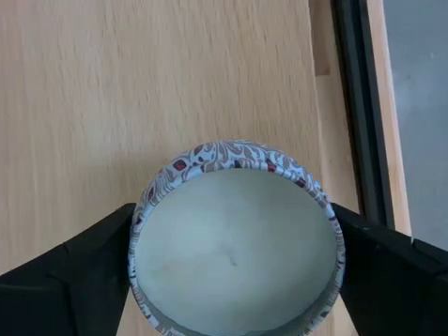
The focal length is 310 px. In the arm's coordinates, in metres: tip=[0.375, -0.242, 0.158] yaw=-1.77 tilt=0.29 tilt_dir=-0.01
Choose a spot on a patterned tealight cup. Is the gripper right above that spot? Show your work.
Patterned tealight cup: at (236, 253)
Spot straight below the gripper: (235, 221)
Error right in the picture: about -0.001 m
Error up in the picture: about -0.005 m
Picture right, in the arm's axes = (cos(yaw), sin(yaw)) = (cos(-1.77), sin(-1.77)) = (-0.198, -0.980)
Picture up, in the arm's axes = (-sin(yaw), cos(yaw)) = (0.980, -0.198)
Move = error right * picture right + error up * picture up = -0.001 * (-0.198, -0.980) + (-0.005) * (0.980, -0.198) = (-0.005, 0.002) m
Goal = tip + move = (0.375, -0.242) + (-0.005, 0.002) = (0.370, -0.240) m
Length of the move = sqrt((-0.005)^2 + 0.002^2) = 0.005 m
Lined up (within 0.02 m)? 0.005 < 0.02, so yes
